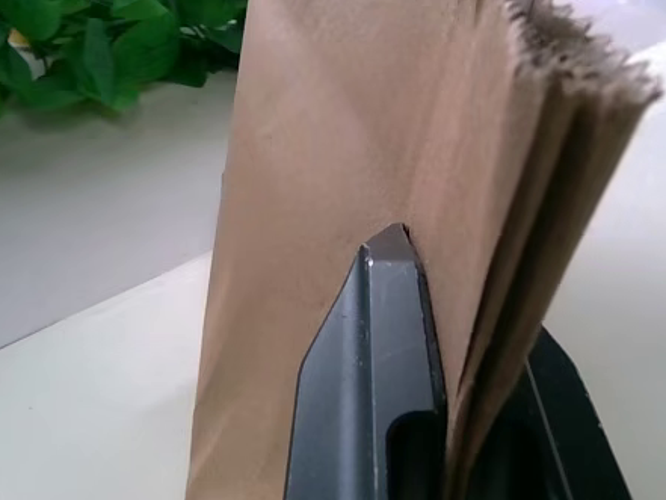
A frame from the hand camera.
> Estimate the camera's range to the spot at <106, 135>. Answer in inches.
14.4 in
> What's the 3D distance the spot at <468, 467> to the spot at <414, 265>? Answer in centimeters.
2.5 cm
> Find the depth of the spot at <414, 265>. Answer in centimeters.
7.6 cm
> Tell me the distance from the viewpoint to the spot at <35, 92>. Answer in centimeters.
38.1 cm
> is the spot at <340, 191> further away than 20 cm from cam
no
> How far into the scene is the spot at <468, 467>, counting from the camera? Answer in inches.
2.6 in
